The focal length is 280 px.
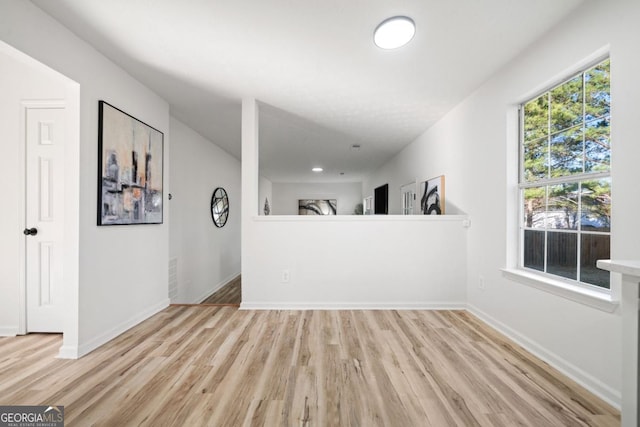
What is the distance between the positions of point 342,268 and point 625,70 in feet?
8.25

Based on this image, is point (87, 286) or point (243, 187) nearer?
point (87, 286)

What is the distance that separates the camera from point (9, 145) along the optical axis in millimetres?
2402

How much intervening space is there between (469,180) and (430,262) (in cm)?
95

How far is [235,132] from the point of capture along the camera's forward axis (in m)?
4.34

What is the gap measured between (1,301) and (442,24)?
4050 mm

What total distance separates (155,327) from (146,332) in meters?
0.12

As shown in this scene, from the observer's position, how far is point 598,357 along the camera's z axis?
5.19ft

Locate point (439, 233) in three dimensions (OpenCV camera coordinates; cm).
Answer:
(130, 22, 309)

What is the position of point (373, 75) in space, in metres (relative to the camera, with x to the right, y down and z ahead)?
(0.48, -1.24, 2.55)

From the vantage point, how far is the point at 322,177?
8914mm

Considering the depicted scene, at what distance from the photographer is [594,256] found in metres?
1.73

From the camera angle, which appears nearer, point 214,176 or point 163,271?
point 163,271

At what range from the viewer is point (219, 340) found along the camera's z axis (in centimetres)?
229

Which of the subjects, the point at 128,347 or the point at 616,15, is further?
the point at 128,347

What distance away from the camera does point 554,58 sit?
1.89 meters

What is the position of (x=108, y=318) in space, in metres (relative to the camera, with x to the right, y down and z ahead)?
(-1.71, 0.85, 2.30)

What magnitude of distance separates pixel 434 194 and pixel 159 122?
340 centimetres

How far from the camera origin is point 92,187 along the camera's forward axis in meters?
2.16

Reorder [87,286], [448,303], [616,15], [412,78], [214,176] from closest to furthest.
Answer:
[616,15] < [87,286] < [412,78] < [448,303] < [214,176]

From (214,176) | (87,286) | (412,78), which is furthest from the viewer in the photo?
(214,176)

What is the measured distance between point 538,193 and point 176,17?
9.25 ft

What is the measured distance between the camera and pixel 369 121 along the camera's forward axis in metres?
3.79
